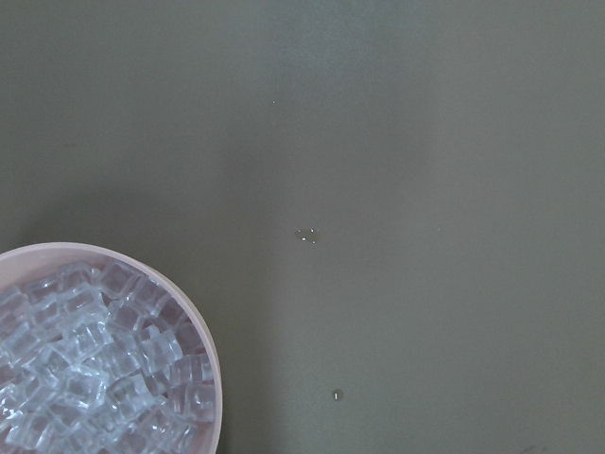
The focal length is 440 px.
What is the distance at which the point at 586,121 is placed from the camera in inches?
14.60

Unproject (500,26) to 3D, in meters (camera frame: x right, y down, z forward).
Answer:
(0.169, -0.170, 0.374)

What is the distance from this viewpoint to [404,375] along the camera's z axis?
365 mm

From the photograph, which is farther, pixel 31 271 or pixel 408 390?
pixel 408 390

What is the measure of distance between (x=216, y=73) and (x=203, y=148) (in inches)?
2.59

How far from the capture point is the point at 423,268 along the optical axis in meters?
0.368

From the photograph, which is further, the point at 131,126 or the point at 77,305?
the point at 131,126

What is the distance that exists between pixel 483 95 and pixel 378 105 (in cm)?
9.0

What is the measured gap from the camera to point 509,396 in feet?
1.195

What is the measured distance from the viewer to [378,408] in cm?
36.4

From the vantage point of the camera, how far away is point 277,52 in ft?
1.225

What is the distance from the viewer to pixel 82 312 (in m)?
0.309

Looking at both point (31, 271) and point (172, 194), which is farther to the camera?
point (172, 194)

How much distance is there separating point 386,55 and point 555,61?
145mm

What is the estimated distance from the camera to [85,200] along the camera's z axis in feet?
1.214

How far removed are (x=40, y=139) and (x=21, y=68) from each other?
64 millimetres

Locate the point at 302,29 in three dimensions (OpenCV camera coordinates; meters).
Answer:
(-0.001, -0.168, 0.374)

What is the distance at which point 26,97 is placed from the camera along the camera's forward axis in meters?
0.373

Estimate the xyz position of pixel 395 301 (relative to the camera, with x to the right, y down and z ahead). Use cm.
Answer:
(7.7, 6.4, 36.7)

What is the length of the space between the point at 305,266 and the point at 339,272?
0.029 metres
